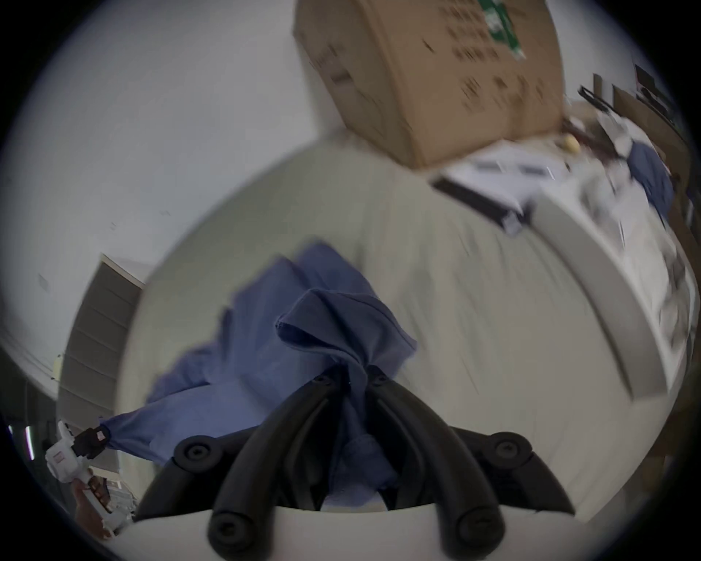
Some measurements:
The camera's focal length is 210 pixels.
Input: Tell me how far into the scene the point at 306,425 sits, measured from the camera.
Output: Approximately 6 cm
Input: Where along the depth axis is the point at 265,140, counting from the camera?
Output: Approximately 67 cm
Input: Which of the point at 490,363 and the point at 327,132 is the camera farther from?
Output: The point at 327,132
